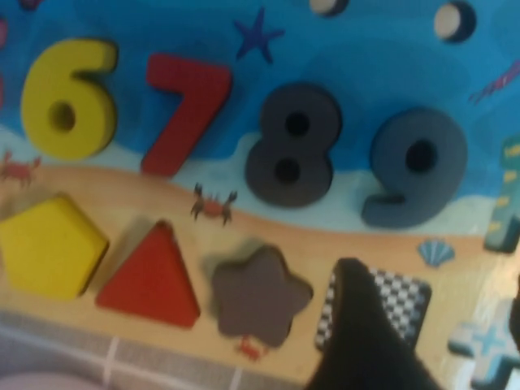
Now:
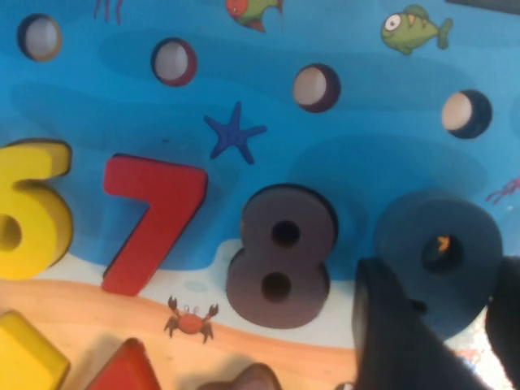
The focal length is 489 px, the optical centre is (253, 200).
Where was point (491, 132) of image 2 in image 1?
[474, 39]
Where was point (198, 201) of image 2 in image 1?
[224, 95]
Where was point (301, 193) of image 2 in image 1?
[312, 88]
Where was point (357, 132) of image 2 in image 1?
[361, 38]
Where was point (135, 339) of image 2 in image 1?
[165, 220]
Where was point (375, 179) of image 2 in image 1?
[376, 79]
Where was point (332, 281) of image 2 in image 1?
[335, 170]
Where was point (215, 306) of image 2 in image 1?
[234, 193]
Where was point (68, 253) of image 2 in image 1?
[113, 142]
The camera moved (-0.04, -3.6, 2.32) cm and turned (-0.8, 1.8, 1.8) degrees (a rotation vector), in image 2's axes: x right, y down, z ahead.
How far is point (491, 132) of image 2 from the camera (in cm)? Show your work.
Match in image 1: (474, 39)
Lens distortion: small
Without the rotation = (474, 39) rotated by (0.8, -1.8, -1.8) degrees = (452, 27)
Disparity in y = 27 − 132 = -105 px
Pixels from centre = 27 − 200 = -173 px
Depth = (focal length × move down − pixels from centre × move ahead) ÷ disparity = (489 × (-3.6) − (-173) × 2.32) ÷ (-105) = (-1760.4 − (-401.36)) ÷ (-105) = -1359.04 ÷ (-105) = 12.9 cm
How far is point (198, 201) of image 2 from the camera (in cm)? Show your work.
Match in image 1: (224, 95)
Lens distortion: small
Without the rotation = (224, 95) rotated by (0.8, -1.8, -1.8) degrees = (205, 89)
Disparity in y = 89 − 201 = -112 px
Pixels from centre = 89 − 200 = -111 px
Depth = (focal length × move down − pixels from centre × move ahead) ÷ disparity = (489 × (-3.6) − (-111) × 2.32) ÷ (-112) = (-1760.4 − (-257.52)) ÷ (-112) = -1502.88 ÷ (-112) = 13.4 cm
